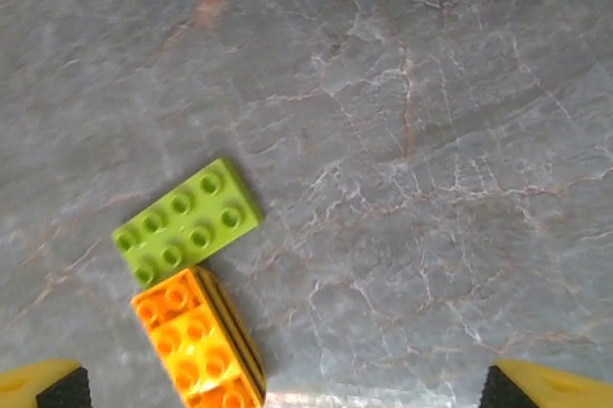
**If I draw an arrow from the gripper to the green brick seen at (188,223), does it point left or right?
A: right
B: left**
B

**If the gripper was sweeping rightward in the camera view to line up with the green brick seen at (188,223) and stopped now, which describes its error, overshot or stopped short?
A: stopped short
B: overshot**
B

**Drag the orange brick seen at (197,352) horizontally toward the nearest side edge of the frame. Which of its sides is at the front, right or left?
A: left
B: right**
A

